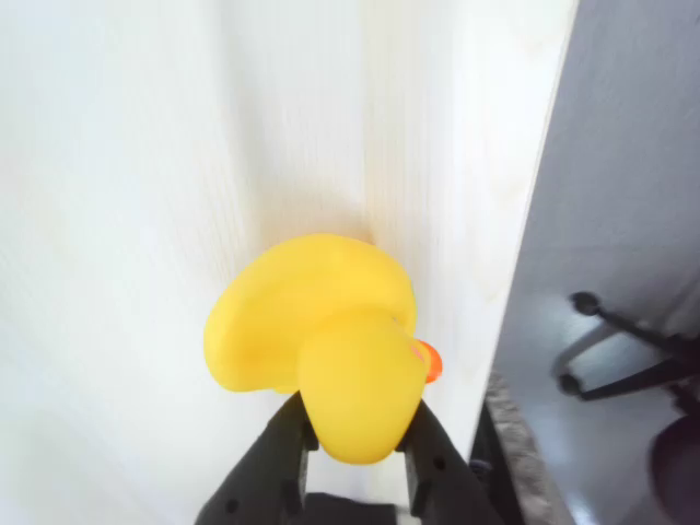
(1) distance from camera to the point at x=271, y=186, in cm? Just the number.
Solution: 14
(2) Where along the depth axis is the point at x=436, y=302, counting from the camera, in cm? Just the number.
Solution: 16
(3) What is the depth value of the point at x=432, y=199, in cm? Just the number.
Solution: 14
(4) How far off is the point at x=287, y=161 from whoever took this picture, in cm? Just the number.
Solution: 14
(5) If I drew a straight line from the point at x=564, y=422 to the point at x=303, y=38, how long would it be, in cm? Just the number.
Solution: 130
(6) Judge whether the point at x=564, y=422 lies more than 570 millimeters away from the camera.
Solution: Yes.
